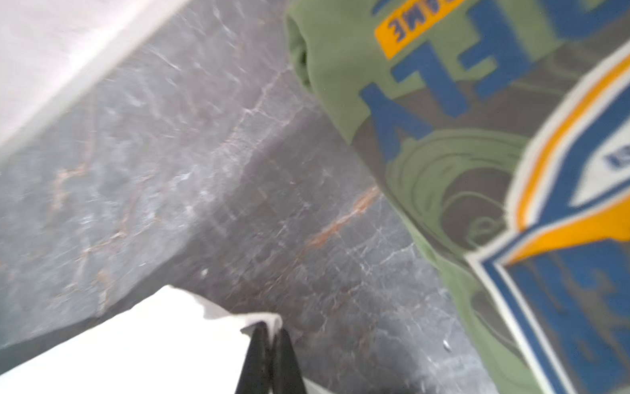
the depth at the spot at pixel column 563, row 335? 9.7 cm
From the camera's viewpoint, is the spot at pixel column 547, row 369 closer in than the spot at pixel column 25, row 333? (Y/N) Y
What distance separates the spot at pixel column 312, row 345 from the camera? 16.9 cm
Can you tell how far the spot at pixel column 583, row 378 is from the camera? 9.7 cm
